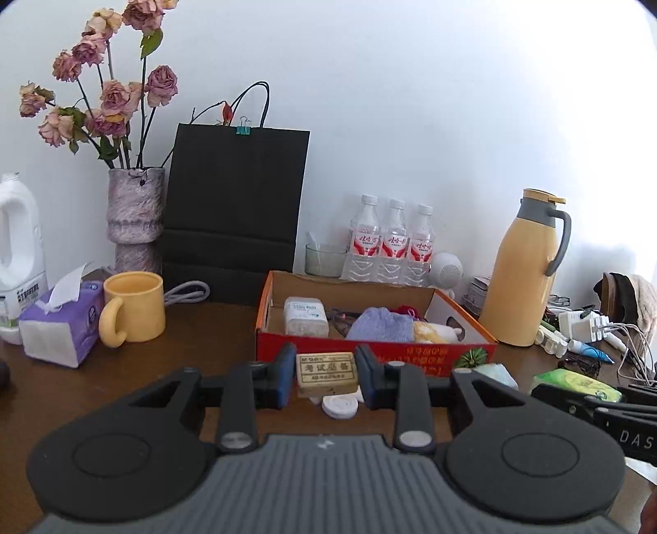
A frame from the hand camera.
**Identify the one closer to the camera: the mug near (134, 308) or the table near (197, 329). Reply in plain English.**
The mug.

**Identify the one closer to the camera: the box near (400, 352) or point (425, 529). Reply in plain English.**
Point (425, 529).

**Identify the one closer to the camera: the eraser near (327, 369) or the flask near (522, 275). Reply in plain English.**
The eraser.

**Identify the one closer to the camera: point (352, 507) or point (120, 118). Reply in plain English.**
Point (352, 507).

**Identify the one closer to the camera: point (141, 345) or point (405, 308). Reply in plain English.**
Point (141, 345).

